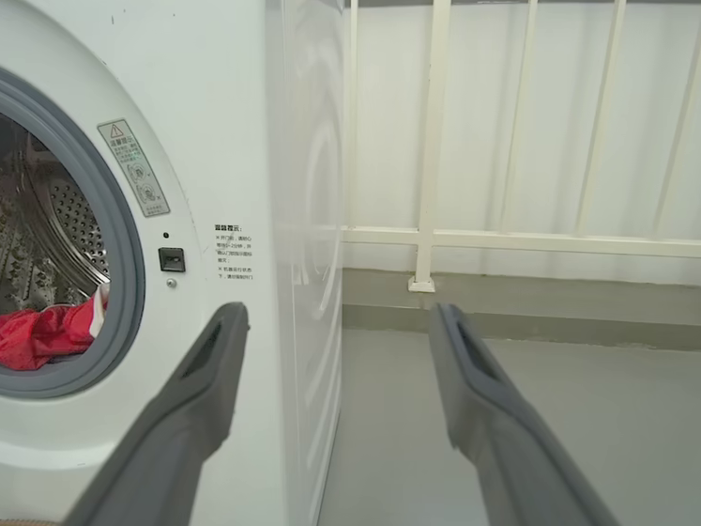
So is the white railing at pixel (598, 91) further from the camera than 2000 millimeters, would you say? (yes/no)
no
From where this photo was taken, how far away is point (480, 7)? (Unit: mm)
About 1229 millimeters.
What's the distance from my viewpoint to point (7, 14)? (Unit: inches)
Roughly 13.2 inches.
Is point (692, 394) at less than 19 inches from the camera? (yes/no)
no
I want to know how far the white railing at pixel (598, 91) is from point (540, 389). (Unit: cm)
It's about 79.4 centimeters.
